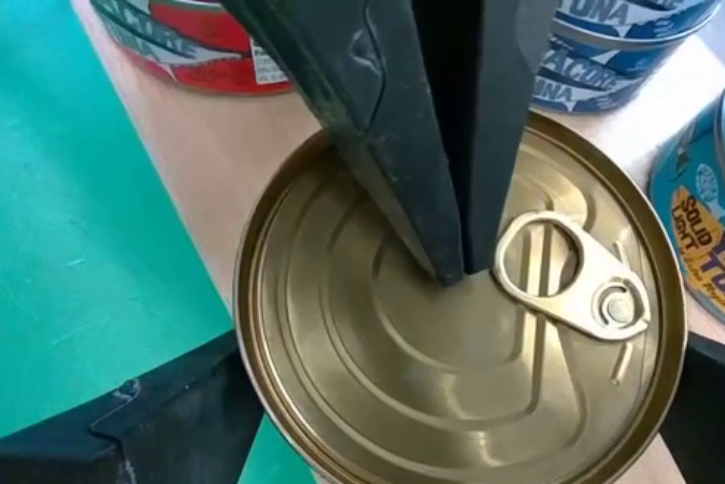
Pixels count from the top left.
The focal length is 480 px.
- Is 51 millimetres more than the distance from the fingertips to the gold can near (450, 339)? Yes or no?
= Yes.
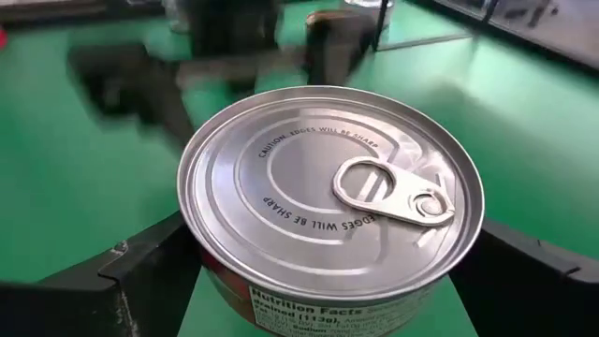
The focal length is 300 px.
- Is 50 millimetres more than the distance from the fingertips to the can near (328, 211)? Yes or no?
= Yes.
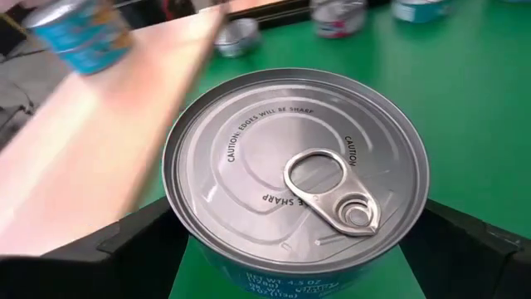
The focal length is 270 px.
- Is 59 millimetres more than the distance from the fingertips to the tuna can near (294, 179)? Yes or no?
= Yes.
